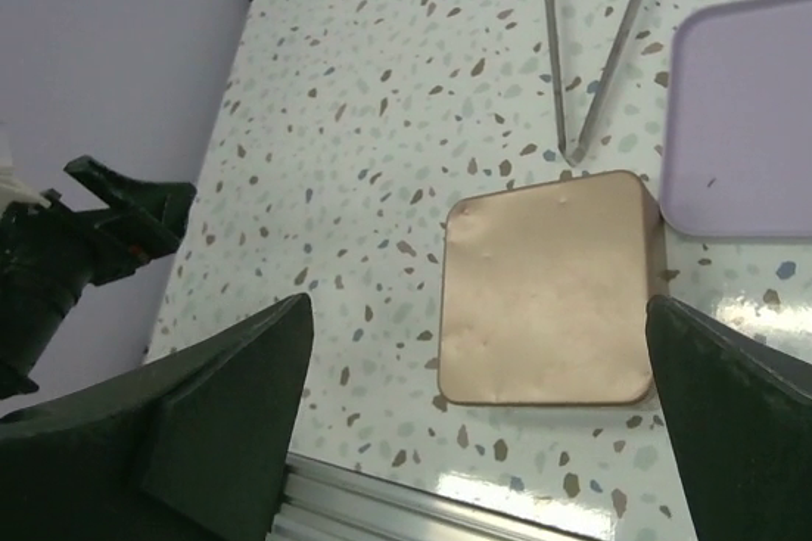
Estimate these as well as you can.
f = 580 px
170 millimetres forward along the gripper axis — would that still leave it short of the purple tray at pixel <790, 142>?
yes

What lateral correction lines the TCP up with the purple tray at pixel <790, 142>, in millimetres?
249 millimetres to the right.

